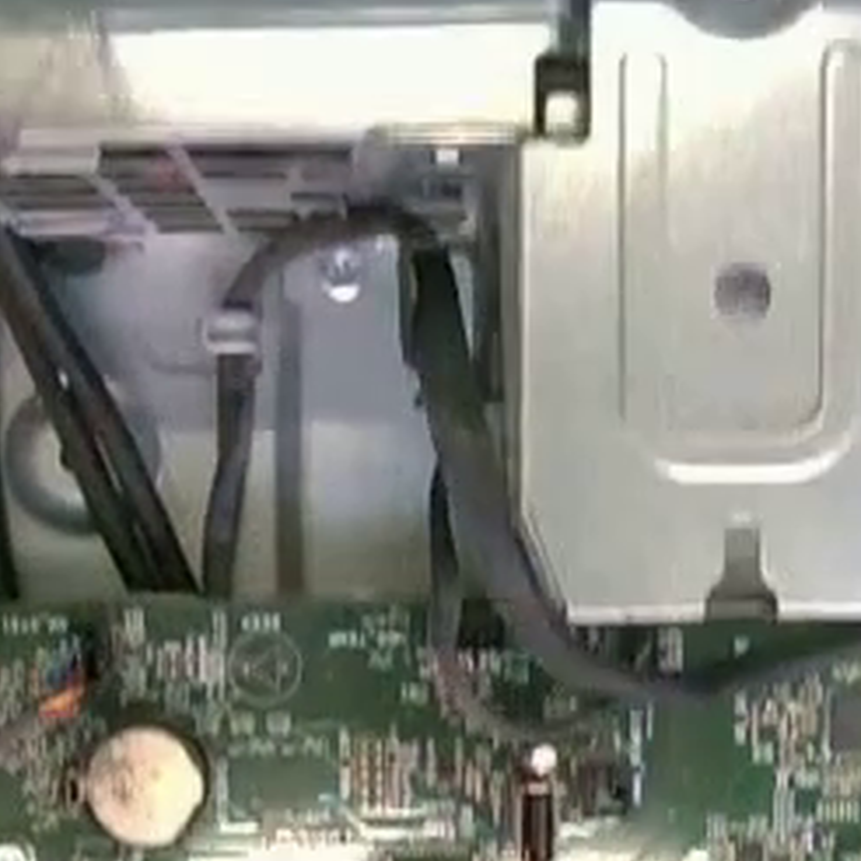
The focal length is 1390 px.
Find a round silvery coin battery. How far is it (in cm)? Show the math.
Position in the image: (138, 771)
Opposite edges: (115, 841), (172, 728)
Apparent span = sqrt((172 - 115)^2 + (841 - 728)^2) = 127 px
True span: about 2.2 cm
Depth = focal length * true span / apparent span = 1390 * 2.2 / 127 = 24.1 cm
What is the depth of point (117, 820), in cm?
23.5
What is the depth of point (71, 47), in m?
0.151
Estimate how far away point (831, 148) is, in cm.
15.1
